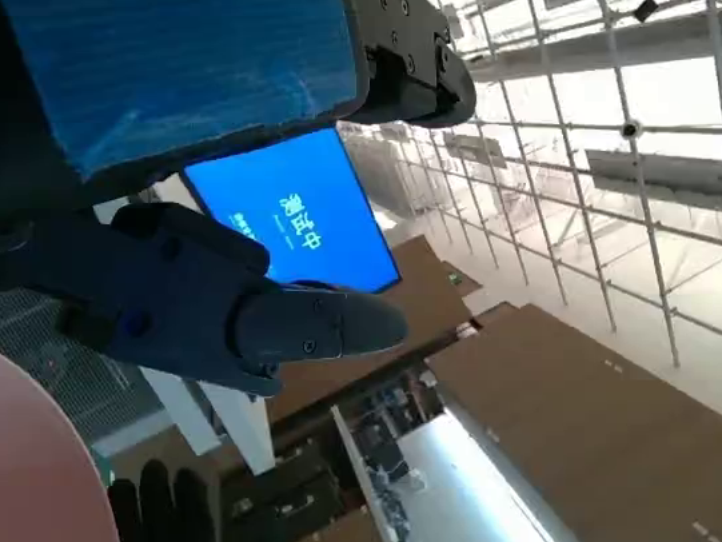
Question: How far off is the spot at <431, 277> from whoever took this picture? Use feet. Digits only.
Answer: 10.6

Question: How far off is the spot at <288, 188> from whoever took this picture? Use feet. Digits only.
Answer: 3.8

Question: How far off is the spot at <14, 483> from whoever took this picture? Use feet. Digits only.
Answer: 1.1

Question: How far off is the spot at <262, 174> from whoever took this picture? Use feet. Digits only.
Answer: 3.7

